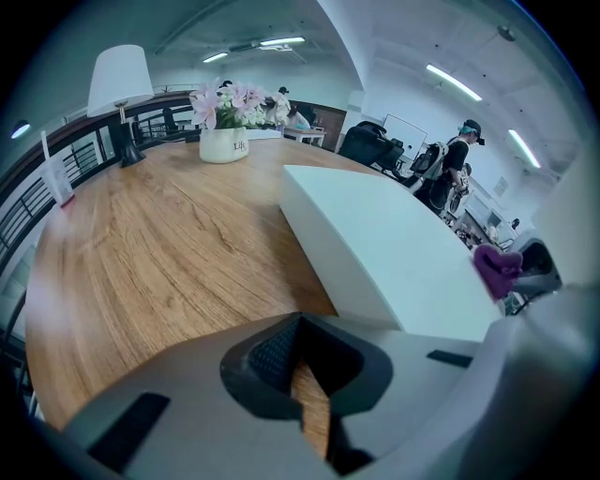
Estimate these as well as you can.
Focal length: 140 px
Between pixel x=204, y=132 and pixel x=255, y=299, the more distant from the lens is pixel x=204, y=132.
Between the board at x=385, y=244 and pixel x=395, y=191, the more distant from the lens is pixel x=395, y=191.
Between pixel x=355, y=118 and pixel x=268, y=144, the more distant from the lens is pixel x=355, y=118.
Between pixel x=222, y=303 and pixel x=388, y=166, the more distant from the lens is pixel x=388, y=166.
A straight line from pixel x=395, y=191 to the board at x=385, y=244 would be 5.0 in long.
